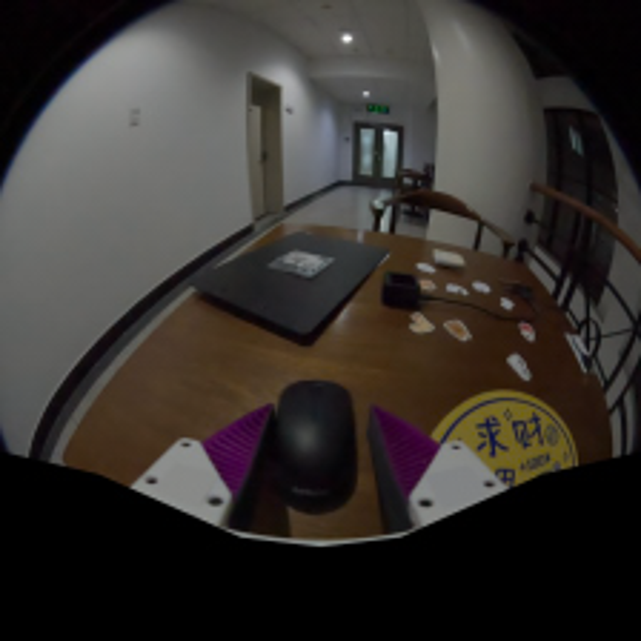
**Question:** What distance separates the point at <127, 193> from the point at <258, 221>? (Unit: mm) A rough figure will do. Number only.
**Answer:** 2275

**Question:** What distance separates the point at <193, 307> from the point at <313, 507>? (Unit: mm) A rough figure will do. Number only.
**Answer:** 313

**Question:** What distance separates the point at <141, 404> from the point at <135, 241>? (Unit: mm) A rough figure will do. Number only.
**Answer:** 1763

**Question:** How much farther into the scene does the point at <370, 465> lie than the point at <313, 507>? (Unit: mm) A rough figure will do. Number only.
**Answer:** 50

